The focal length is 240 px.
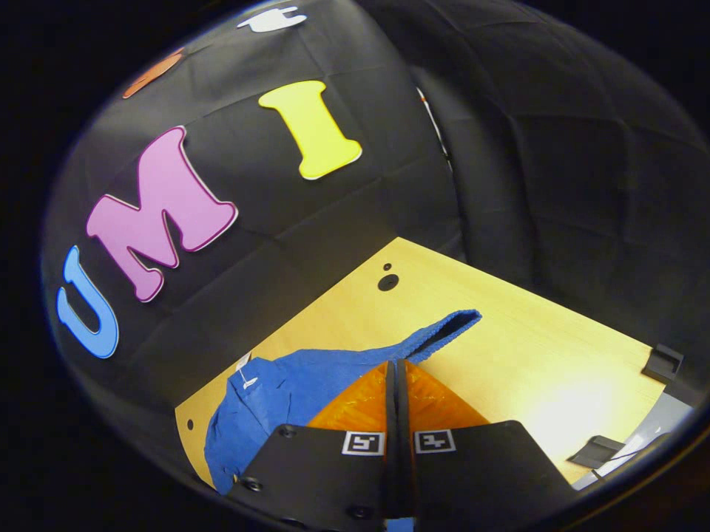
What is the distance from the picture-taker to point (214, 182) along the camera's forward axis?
39.3 centimetres

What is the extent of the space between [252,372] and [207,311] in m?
0.204

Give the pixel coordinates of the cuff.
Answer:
[450, 329]

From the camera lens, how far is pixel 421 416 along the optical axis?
0.244 ft

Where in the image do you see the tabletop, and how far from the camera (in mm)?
[505,340], 290 mm

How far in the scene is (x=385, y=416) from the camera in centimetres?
7.8

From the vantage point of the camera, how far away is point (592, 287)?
0.476 metres

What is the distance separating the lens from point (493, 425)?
0.054 m

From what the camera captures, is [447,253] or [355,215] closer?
[355,215]

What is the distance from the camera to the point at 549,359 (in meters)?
0.222

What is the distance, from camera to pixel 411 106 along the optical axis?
0.505 m

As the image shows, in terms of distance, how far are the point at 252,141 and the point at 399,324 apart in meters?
0.515

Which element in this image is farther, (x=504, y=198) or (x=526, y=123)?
(x=504, y=198)

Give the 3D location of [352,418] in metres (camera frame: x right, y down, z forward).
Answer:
(-0.004, 0.069, 0.077)

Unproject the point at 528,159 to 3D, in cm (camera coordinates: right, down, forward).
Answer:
(45.6, -34.0, 45.9)

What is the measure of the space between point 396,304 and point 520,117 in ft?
2.074

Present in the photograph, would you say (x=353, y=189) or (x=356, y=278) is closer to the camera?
(x=353, y=189)

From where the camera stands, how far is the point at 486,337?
0.315 meters

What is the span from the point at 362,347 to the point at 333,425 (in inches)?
14.77
